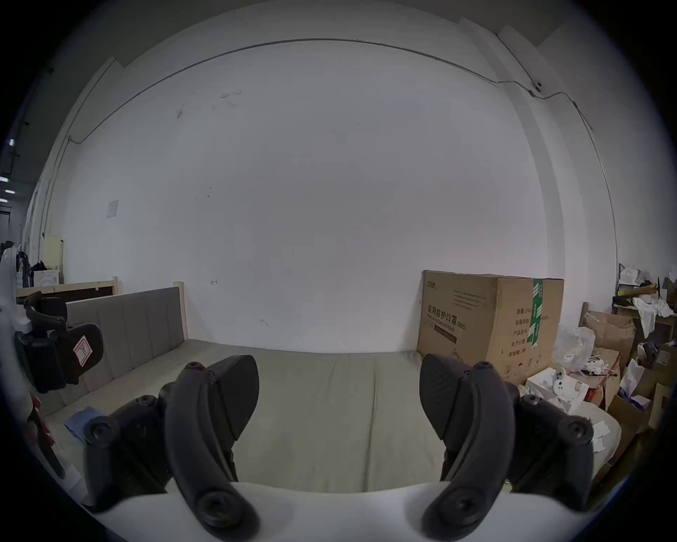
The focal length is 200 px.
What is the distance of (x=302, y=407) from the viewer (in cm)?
59.6

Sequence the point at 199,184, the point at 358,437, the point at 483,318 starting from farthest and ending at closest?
the point at 199,184 > the point at 483,318 > the point at 358,437

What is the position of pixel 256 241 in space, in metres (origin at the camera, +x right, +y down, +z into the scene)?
(-0.466, -0.169, 1.071)

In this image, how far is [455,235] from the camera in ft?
3.665

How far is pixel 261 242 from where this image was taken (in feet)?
3.518

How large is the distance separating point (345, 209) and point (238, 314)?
873 millimetres

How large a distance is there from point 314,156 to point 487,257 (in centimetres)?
131.8

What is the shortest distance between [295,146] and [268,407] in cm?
133.0

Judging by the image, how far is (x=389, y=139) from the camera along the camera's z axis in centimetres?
107.6

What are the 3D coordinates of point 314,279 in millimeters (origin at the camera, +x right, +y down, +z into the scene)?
(-130, 45, 1093)

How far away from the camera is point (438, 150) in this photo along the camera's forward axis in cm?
108.7

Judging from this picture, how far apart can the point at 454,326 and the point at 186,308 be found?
1535 millimetres

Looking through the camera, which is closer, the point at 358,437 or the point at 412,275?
the point at 358,437

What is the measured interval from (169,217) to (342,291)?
1.294 metres

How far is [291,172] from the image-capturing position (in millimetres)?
1064

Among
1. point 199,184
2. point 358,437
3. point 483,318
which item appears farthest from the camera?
point 199,184

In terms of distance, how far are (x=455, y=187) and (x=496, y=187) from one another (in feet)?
1.398

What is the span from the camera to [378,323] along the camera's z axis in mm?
1117

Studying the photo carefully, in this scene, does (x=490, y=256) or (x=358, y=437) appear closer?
(x=358, y=437)

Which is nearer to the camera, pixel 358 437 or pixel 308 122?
pixel 358 437

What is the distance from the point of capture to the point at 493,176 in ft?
3.620

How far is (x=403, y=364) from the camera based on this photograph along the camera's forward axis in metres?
0.941

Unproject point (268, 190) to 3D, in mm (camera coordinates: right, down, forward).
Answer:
(-410, -470, 1063)
